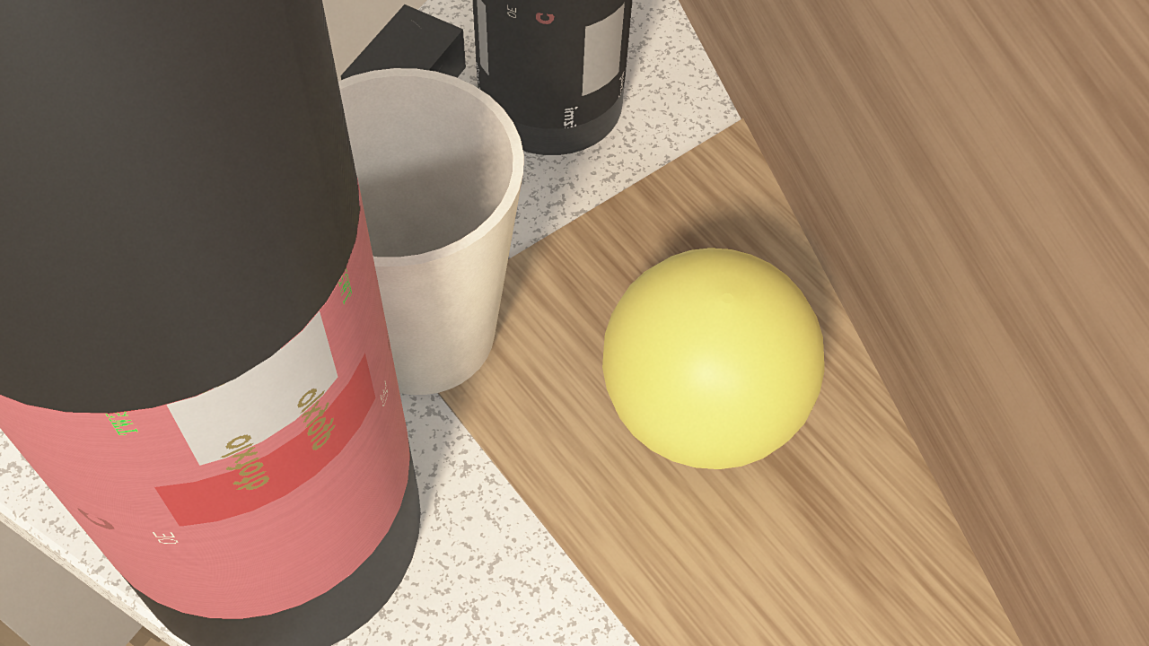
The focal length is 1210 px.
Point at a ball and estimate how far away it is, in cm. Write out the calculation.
Location: (714, 358)
Endpoints: (657, 263), (769, 454)
Size in pixels = sqrt((769 - 657)^2 + (454 - 263)^2) = 221 px
Physical size: about 6.4 cm
Depth = focal length * physical size / size in pixels = 1210 * 6.4 / 221 = 35.0 cm
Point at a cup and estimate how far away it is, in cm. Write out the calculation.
Location: (428, 202)
Endpoints: (421, 69), (480, 367)
Size in pixels = sqrt((480 - 421)^2 + (367 - 69)^2) = 304 px
Physical size: about 9.9 cm
Depth = focal length * physical size / size in pixels = 1210 * 9.9 / 304 = 39.4 cm
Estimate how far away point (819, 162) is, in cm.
40.7
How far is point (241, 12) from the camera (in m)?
0.168
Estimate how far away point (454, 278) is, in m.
0.330
